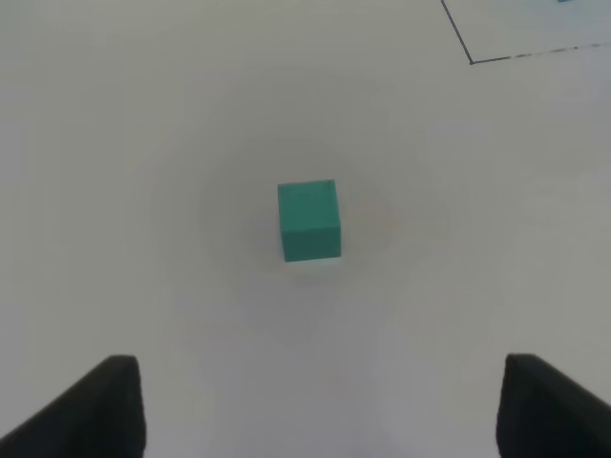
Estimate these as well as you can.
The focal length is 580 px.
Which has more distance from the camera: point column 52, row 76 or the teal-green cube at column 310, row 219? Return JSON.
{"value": "point column 52, row 76"}
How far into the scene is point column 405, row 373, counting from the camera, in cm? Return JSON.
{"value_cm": 35.7}
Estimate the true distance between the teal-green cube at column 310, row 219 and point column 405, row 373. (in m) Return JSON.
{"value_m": 0.113}
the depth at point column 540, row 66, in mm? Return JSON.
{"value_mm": 504}
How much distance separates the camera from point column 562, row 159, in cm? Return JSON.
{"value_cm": 44.4}
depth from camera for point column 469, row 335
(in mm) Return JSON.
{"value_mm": 369}
